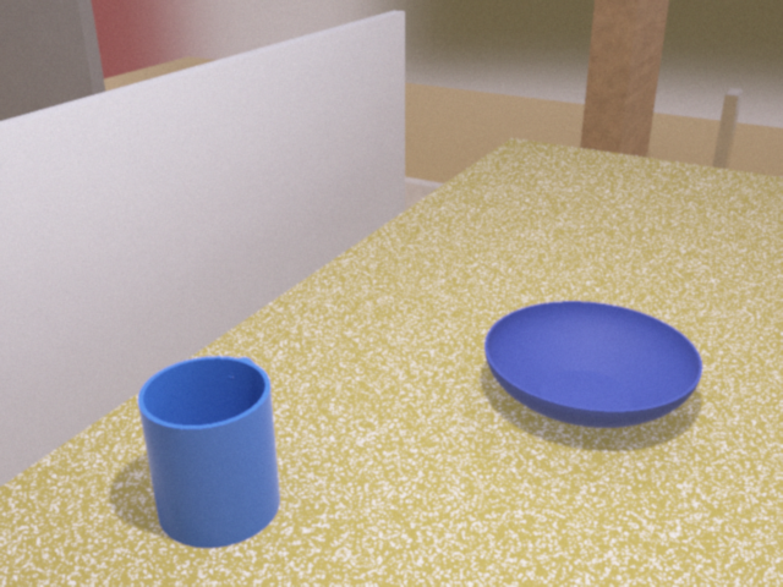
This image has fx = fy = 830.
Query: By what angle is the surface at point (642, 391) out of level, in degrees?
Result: approximately 25°
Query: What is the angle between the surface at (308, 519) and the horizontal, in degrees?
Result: approximately 0°
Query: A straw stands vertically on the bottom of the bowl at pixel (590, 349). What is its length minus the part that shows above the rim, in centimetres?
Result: approximately 4 cm
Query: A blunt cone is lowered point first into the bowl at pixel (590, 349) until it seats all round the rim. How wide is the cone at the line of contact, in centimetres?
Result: approximately 16 cm
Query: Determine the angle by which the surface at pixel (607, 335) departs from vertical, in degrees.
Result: approximately 49°
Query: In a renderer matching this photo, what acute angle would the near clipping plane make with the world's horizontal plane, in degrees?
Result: approximately 63°
